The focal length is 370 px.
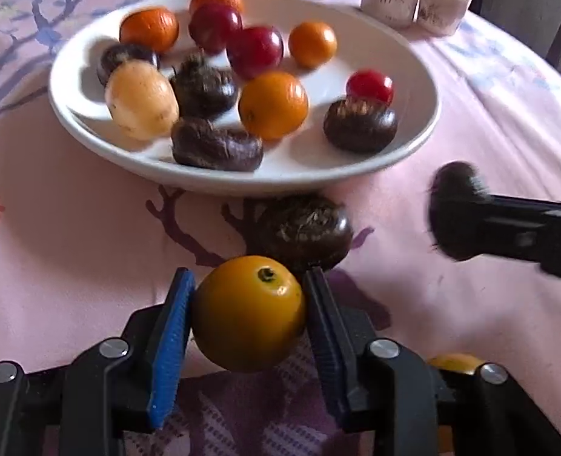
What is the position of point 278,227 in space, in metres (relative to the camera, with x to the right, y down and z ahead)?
(-0.001, 0.000, 0.153)

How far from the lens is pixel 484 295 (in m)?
0.167

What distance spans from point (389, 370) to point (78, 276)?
13.4 cm

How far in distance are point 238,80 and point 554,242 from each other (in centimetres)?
21.5

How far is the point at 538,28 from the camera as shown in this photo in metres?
1.064

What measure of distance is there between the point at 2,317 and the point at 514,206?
20.9 cm

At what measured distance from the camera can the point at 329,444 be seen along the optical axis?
12.1 centimetres

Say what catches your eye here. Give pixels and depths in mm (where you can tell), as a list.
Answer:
- orange (247, 312): 101 mm
- white plate (420, 127): 193 mm
- pink tablecloth (9, 248): 147 mm
- dark water chestnut (305, 231)

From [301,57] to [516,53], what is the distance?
0.310m

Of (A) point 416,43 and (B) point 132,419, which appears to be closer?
(B) point 132,419

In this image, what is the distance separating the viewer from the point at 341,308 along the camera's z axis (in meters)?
0.100

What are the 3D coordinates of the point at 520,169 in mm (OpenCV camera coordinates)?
(176, -37, 230)

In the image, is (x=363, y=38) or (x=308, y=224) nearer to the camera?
(x=308, y=224)

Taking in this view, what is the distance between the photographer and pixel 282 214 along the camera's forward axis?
0.157m

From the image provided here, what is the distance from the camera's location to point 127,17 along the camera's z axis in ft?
0.719

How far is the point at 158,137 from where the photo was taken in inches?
7.52

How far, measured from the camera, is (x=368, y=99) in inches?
7.95

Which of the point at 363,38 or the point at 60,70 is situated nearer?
the point at 60,70
